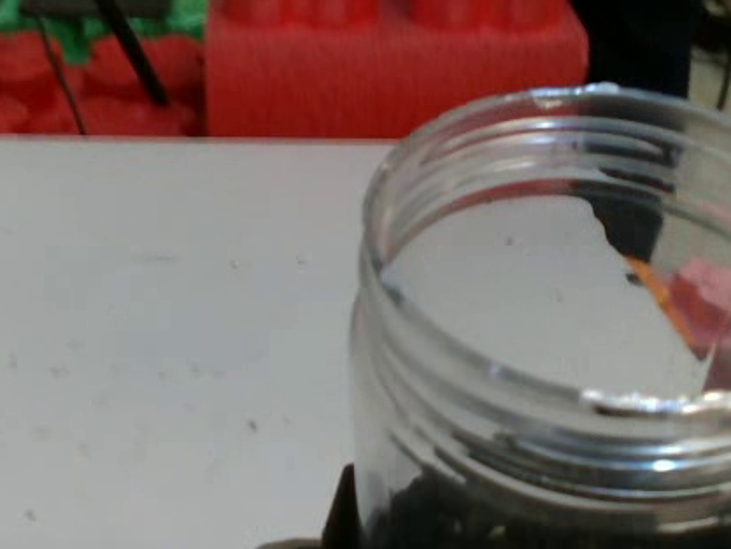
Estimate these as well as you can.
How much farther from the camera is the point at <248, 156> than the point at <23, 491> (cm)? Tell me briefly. That's about 29.1 cm.
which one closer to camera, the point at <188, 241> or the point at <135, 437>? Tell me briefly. Pretty sure it's the point at <135, 437>.
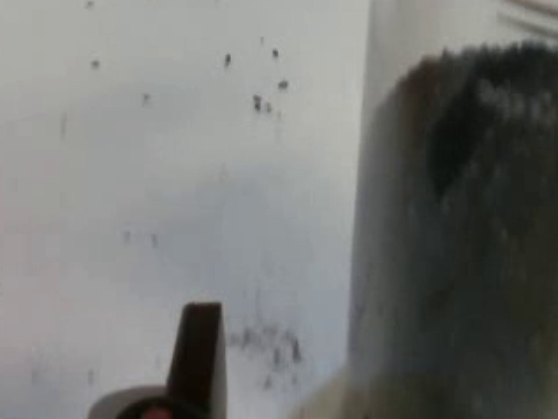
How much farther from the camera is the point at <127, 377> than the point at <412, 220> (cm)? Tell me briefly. That's about 9.9 cm.
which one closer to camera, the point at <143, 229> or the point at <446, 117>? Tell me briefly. Pretty sure it's the point at <446, 117>.
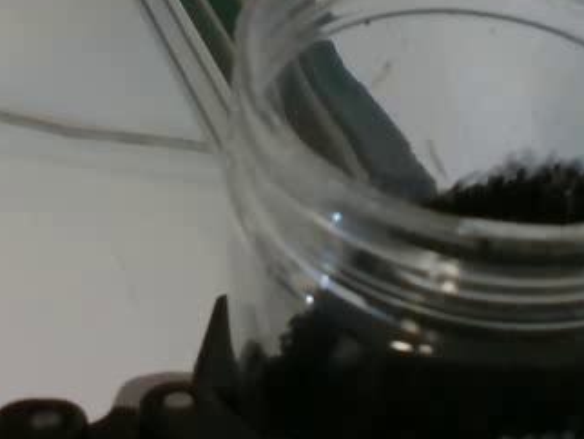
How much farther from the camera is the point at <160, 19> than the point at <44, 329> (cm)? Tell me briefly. That's about 14.2 cm.
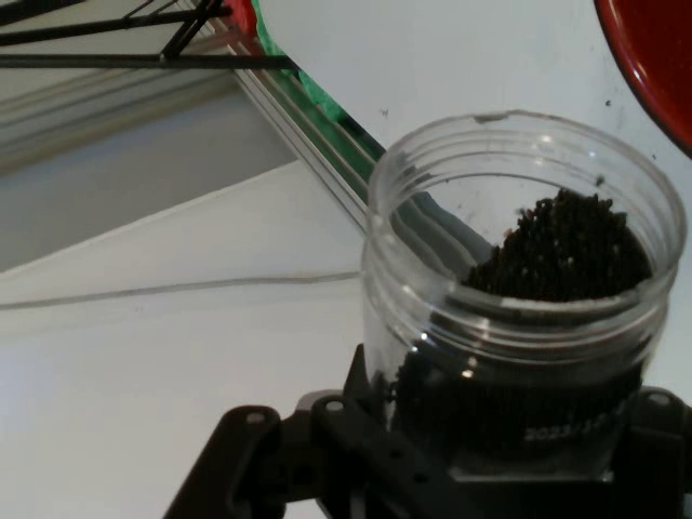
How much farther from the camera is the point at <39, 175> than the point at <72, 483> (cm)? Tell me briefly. That's about 32.8 cm.
